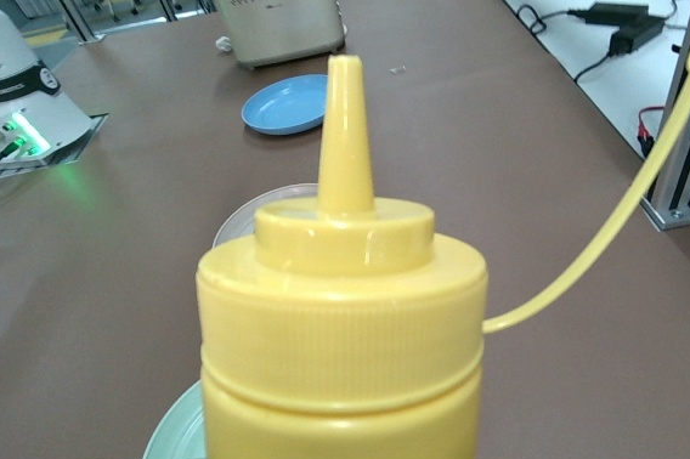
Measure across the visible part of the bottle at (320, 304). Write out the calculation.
True size ≈ 5.3 cm
Edge pixels: (198, 304), (485, 304)
Size in the image = 485 − 198 = 287 px
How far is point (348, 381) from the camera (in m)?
0.078
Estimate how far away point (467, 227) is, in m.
0.592
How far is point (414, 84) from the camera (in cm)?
88.6
